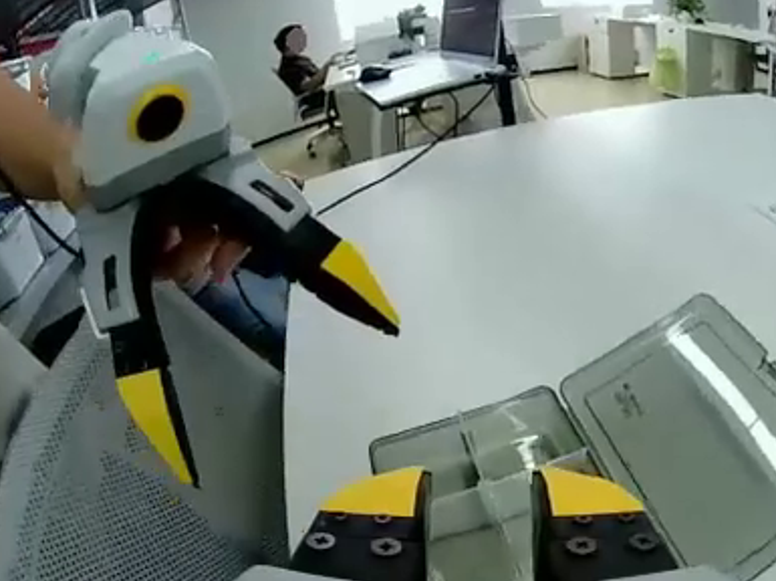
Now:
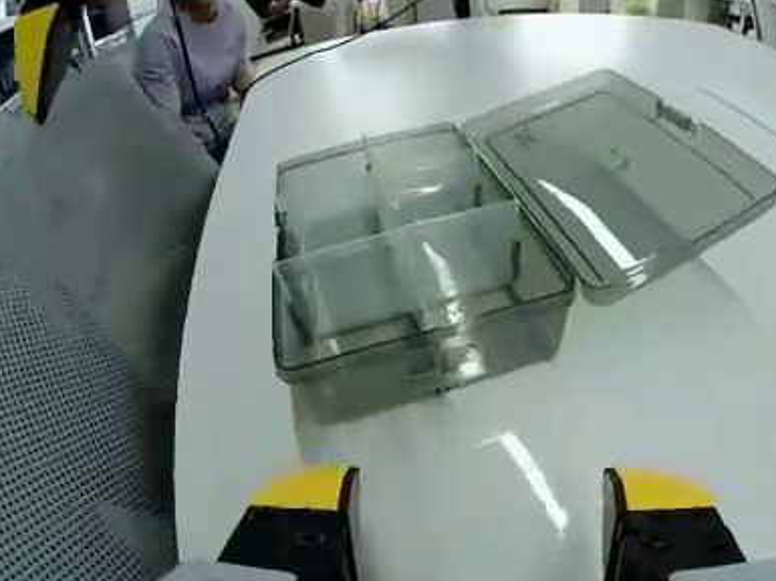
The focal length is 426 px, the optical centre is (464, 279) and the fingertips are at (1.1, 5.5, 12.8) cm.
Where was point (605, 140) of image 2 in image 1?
[709, 395]
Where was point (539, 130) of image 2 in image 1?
[640, 384]
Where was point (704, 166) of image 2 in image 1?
out of view
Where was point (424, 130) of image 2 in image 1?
[520, 395]
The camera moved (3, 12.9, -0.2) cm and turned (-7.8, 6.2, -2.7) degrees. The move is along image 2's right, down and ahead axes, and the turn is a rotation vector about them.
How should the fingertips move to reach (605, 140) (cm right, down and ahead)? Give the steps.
Same point in image 1: (709, 395)
Lens distortion: too large to triangulate
Depth by eye ≈ 23.3 cm
Right of the camera ≈ 8.3 cm
Down from the camera ≈ -8.2 cm
From the fingertips = (right, down, depth) - fingertips = (8.3, -8.2, 23.3) - (1.1, 5.5, 12.8) = (7.2, -13.7, 10.5) cm
Would the fingertips close on that exact spot? no
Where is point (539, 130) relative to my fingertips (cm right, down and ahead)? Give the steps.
Same point in image 1: (640, 384)
Lens distortion: too large to triangulate
Depth by eye ≈ 25.8 cm
Right of the camera ≈ 4.8 cm
Down from the camera ≈ -9.6 cm
From the fingertips = (right, down, depth) - fingertips = (4.8, -9.6, 25.8) - (1.1, 5.5, 12.8) = (3.7, -15.1, 13.0) cm
Would the fingertips close on that exact spot? no
